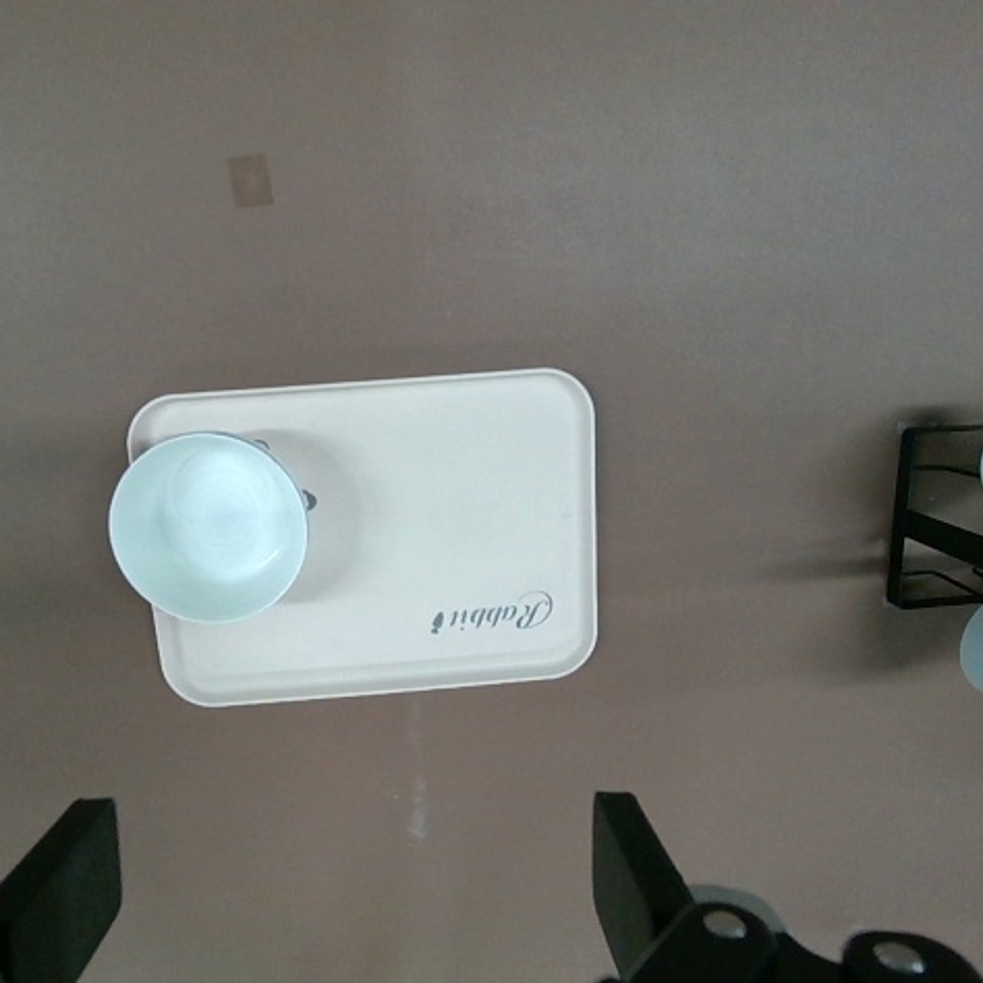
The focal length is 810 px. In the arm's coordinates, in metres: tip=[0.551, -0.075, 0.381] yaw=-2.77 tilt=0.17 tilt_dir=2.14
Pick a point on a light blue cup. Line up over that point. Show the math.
Light blue cup: at (208, 513)
Where the gripper would land: (375, 452)
Offset right in the image ≈ -0.109 m
Offset up in the image ≈ -0.035 m
Image right, in the arm's axes = (cos(yaw), sin(yaw)) = (cos(-2.77), sin(-2.77)) = (-0.932, -0.363)
Image up, in the arm's axes = (-sin(yaw), cos(yaw)) = (0.363, -0.932)
Move = offset right × image right + offset up × image up = -0.109 × (-0.932, -0.363) + (-0.035) × (0.363, -0.932) = (0.089, 0.072) m
Target = tip + move = (0.551, -0.075) + (0.089, 0.072) = (0.640, -0.003) m
Length of the move = √(0.089² + 0.072²) = 0.114 m
Lined up before the move (within 0.02 m)? 0.114 ≥ 0.02, so no
